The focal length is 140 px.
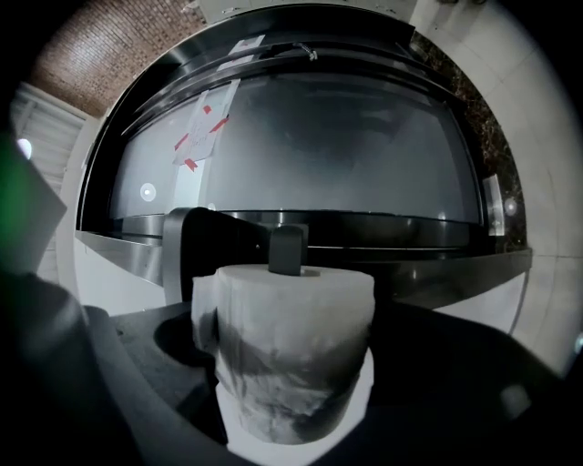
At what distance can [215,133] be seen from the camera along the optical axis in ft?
1.441

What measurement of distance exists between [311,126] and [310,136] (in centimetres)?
3.9

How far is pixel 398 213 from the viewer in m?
0.331

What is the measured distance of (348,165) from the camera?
0.359 meters

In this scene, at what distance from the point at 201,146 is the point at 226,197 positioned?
0.915 feet

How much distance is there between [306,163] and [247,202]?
0.698 ft

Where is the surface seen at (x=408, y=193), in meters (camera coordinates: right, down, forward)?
(0.340, -0.114, 0.326)

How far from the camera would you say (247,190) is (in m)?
0.404

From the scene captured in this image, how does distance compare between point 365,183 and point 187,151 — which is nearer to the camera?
point 365,183

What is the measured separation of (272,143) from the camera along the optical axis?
0.399 m

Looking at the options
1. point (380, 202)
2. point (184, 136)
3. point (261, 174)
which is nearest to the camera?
point (380, 202)

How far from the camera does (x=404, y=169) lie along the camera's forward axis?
12.96 inches

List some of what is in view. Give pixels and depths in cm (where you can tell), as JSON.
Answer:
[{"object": "toilet paper roll", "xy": [292, 319]}, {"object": "steel door", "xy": [310, 146], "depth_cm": 38.0}]

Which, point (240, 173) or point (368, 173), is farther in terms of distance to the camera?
point (240, 173)

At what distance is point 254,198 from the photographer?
400 mm

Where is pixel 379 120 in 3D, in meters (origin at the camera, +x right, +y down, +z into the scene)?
(0.292, -0.377, 0.342)

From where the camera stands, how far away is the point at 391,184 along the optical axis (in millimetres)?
337

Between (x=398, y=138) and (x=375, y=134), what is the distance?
0.269 ft
